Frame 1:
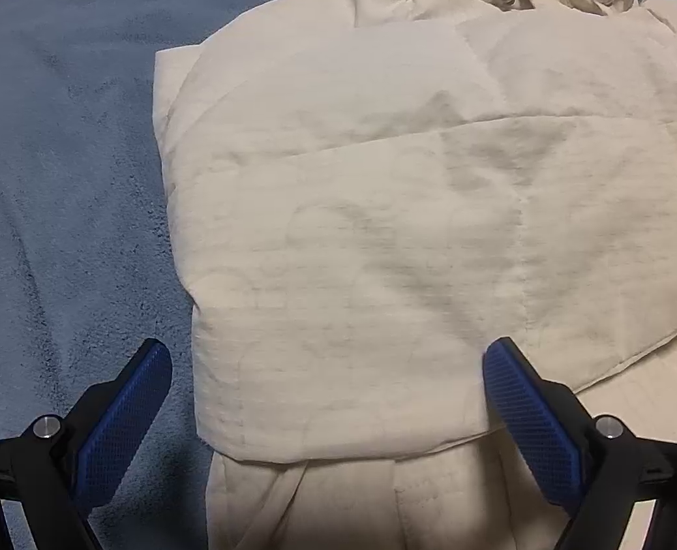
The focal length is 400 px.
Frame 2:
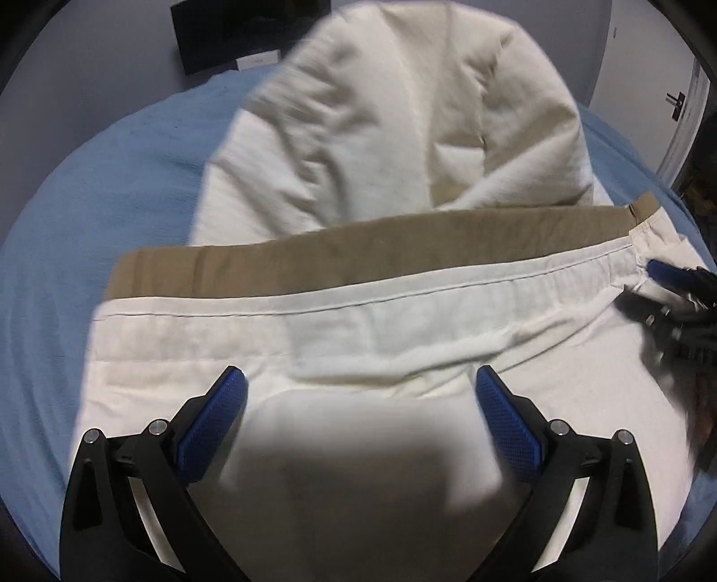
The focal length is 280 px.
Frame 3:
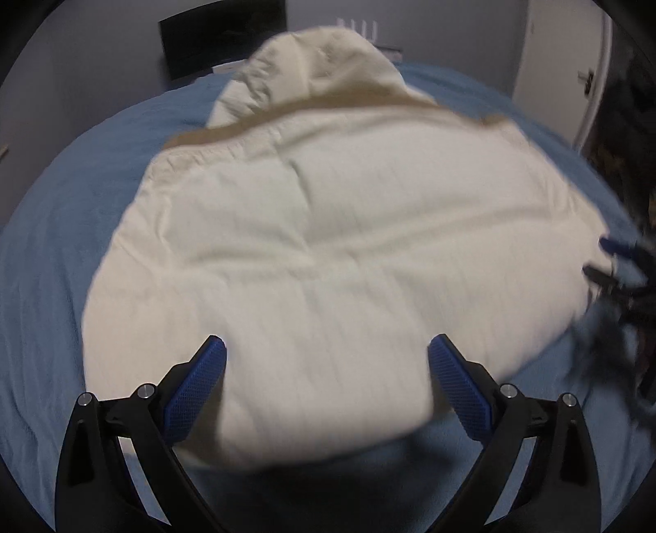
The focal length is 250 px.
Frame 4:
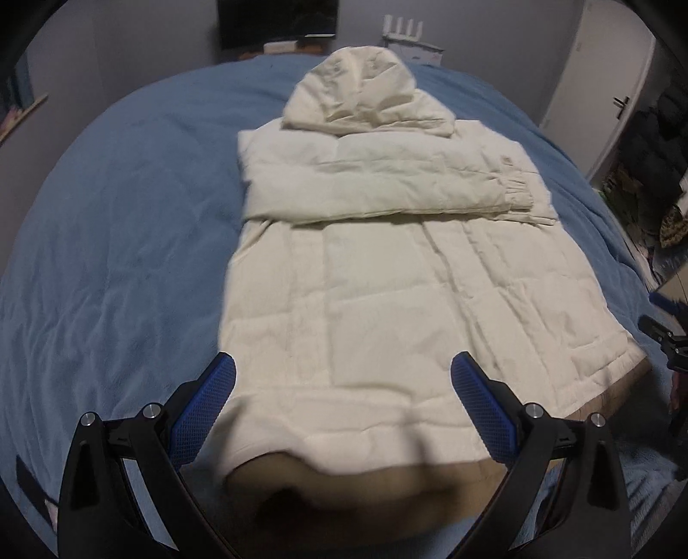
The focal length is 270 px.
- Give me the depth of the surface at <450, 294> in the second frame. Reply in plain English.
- 4 inches, roughly.
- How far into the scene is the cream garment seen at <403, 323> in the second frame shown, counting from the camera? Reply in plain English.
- Depth: 4 inches.
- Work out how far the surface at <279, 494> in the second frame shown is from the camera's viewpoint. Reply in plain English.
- 3 inches or so.
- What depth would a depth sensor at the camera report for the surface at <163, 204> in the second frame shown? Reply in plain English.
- 7 inches, roughly.
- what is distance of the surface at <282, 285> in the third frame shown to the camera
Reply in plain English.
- Roughly 5 inches.
